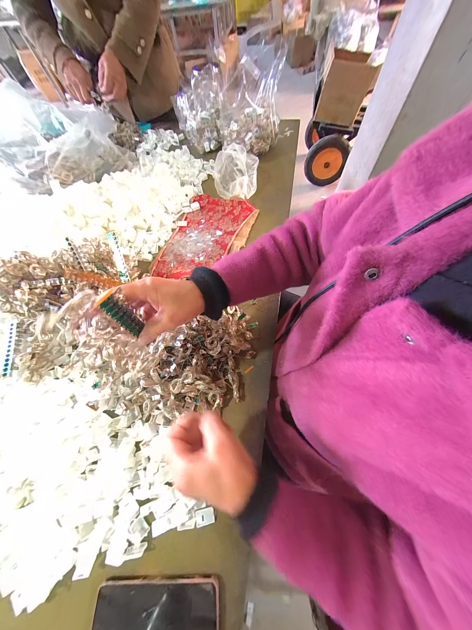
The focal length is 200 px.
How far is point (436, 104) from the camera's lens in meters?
0.763

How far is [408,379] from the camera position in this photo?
156 mm

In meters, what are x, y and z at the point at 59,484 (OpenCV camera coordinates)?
(-0.281, 0.269, 0.319)

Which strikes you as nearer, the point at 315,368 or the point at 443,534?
the point at 443,534

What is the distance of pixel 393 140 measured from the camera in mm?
869

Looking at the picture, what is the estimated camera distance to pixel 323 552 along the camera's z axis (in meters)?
0.201

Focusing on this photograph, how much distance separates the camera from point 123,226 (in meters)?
0.548

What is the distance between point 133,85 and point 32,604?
145.3 centimetres

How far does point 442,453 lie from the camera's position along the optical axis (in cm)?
13.2

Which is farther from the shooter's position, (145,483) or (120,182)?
(120,182)

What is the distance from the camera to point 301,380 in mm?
285

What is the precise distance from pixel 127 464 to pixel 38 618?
196mm

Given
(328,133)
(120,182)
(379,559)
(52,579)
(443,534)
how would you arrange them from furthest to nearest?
(328,133)
(120,182)
(52,579)
(379,559)
(443,534)

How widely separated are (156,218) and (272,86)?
1.795 ft

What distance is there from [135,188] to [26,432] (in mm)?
607

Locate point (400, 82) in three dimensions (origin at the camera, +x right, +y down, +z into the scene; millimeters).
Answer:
(648, -916, 789)

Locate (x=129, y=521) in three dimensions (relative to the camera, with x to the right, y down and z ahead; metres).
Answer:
(-0.161, 0.313, 0.304)

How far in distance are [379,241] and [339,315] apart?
102 millimetres

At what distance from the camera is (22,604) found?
0.910 ft

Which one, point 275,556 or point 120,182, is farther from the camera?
point 120,182

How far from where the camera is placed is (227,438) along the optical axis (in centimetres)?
22.7

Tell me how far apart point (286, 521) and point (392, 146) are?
1.337m

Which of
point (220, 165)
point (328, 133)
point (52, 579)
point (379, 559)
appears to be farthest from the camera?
point (328, 133)
